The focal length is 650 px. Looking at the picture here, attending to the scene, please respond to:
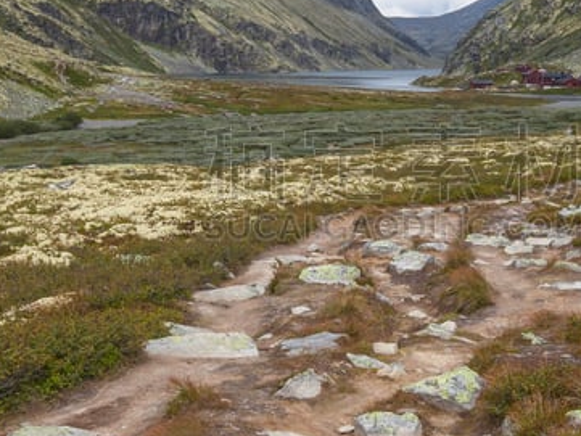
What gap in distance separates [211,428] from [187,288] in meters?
10.6

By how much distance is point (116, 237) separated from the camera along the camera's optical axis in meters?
31.4

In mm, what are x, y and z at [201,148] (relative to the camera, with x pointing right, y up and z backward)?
(-9535, 7924, -75334)

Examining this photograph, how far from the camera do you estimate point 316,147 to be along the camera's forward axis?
73564 mm

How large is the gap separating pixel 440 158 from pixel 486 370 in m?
45.6

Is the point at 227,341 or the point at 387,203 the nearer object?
the point at 227,341

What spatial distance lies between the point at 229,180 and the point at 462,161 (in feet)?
66.0

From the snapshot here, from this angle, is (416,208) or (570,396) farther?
(416,208)

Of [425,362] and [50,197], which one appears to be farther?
[50,197]

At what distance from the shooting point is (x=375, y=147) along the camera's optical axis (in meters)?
71.7

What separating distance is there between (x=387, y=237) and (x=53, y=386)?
63.5ft

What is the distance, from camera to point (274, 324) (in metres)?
19.7

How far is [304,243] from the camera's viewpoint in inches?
1224

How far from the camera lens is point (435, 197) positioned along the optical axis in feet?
133

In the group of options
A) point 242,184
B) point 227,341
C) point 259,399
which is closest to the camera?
point 259,399

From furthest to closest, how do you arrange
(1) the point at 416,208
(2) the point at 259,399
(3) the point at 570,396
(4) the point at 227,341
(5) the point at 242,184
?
(5) the point at 242,184 → (1) the point at 416,208 → (4) the point at 227,341 → (2) the point at 259,399 → (3) the point at 570,396

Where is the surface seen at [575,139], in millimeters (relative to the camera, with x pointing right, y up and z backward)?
(30995, 8540, -66162)

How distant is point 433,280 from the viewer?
76.7 ft

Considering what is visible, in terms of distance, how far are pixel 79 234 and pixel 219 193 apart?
12.3 metres

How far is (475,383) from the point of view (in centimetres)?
1373

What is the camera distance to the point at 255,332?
19432mm

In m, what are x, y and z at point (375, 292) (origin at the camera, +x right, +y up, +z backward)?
(3.03, -2.54, -22.29)

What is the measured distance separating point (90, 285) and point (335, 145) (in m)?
54.6
